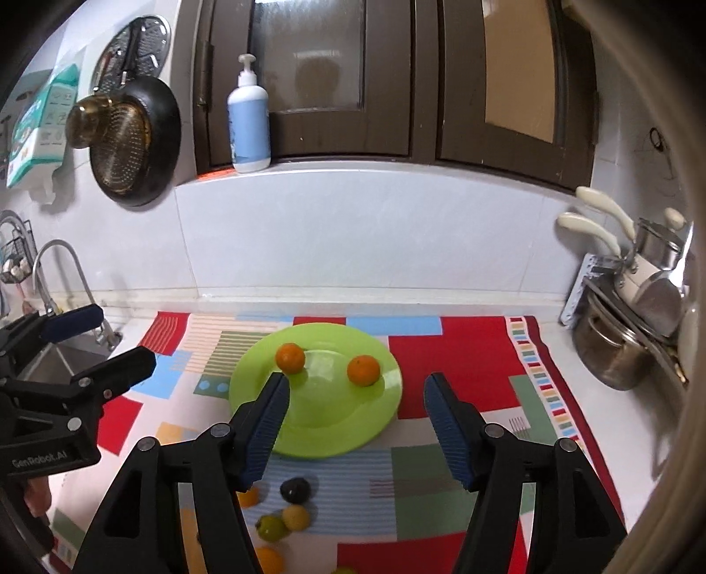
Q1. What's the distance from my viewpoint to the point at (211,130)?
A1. 33.8 centimetres

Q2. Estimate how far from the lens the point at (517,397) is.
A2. 31.9 centimetres

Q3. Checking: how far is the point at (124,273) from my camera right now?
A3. 40.8 centimetres

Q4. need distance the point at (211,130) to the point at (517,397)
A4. 63.1 centimetres

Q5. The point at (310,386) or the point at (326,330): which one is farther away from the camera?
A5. the point at (326,330)

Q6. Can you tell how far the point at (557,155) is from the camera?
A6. 34.8 centimetres

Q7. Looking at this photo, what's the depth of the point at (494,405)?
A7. 31.0 centimetres

